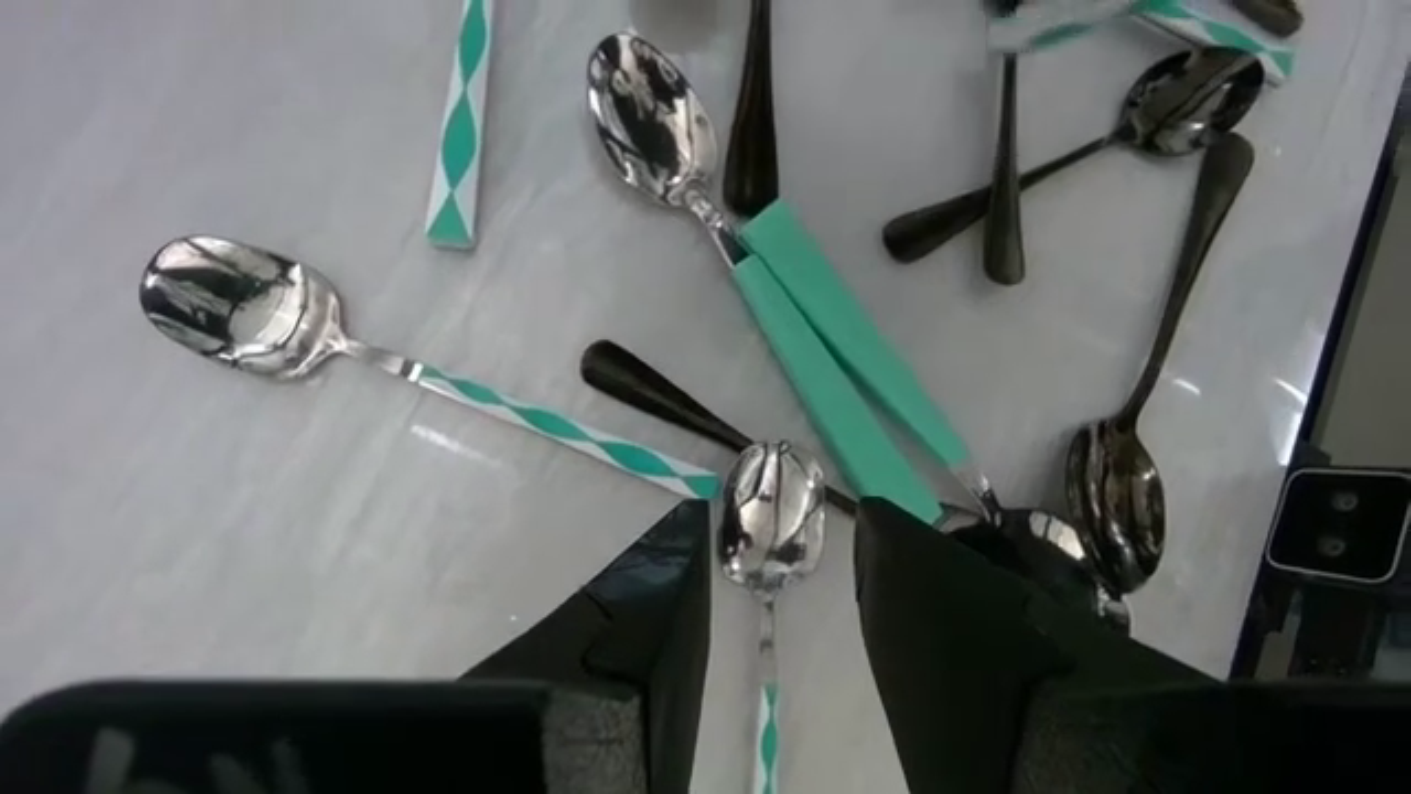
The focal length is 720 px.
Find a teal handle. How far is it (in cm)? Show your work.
Position in the image: (777, 234)
Opposite edges: (759, 214), (956, 469)
Apparent size = √((956 − 759)² + (469 − 214)²) = 322 px
True size ≈ 11.1 cm
Depth = focal length × true size ÷ apparent size = 720 × 11.1 ÷ 322 = 24.8 cm
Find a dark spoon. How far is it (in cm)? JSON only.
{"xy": [752, 157], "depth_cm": 25.0}
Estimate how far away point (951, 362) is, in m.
0.263
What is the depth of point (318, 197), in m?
0.224
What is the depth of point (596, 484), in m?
0.234
